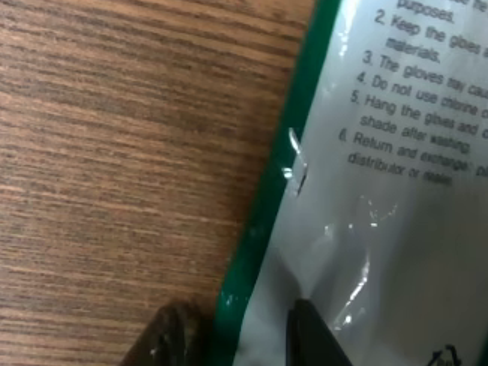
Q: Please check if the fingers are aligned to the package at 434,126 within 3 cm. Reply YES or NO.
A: NO
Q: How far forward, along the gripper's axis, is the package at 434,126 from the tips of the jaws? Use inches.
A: 0.7
